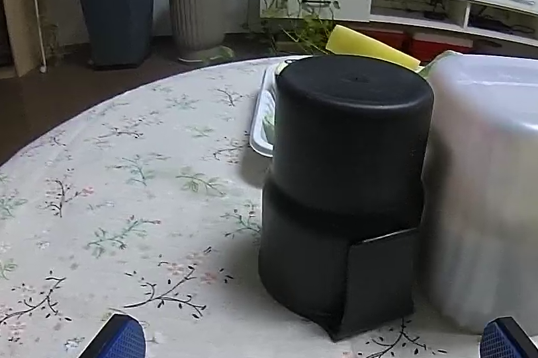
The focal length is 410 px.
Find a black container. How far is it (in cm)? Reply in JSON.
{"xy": [341, 195], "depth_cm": 16.3}
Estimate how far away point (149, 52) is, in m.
1.92
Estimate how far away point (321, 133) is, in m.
0.15
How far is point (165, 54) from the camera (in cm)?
191.6
